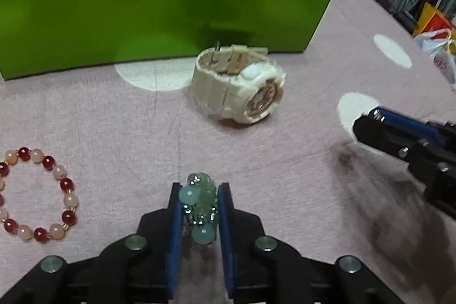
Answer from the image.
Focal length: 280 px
The side of the image the green box at (154,20) must move toward to reach the white watch is the right.
Sliding the white watch over to the green box at (154,20) would move it in the image in this vertical direction: up.
